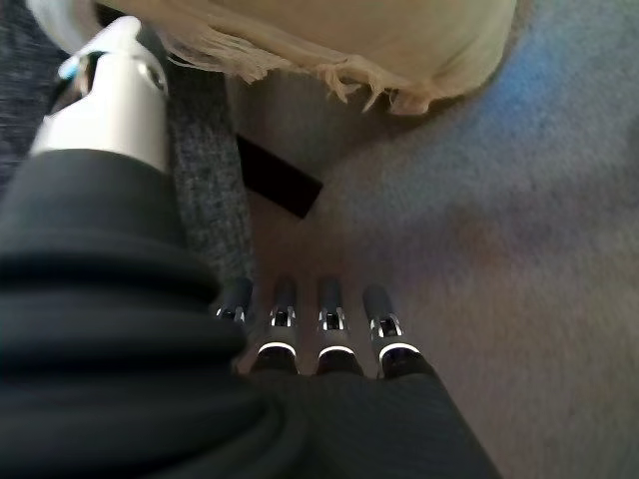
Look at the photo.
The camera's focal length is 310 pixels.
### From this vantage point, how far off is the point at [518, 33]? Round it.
32 cm

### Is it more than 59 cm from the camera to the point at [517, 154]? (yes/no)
no

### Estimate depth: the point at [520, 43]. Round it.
33 cm

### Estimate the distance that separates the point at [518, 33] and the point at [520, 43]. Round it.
1 cm

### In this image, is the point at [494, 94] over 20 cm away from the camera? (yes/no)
yes

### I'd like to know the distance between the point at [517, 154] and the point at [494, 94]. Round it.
7 cm

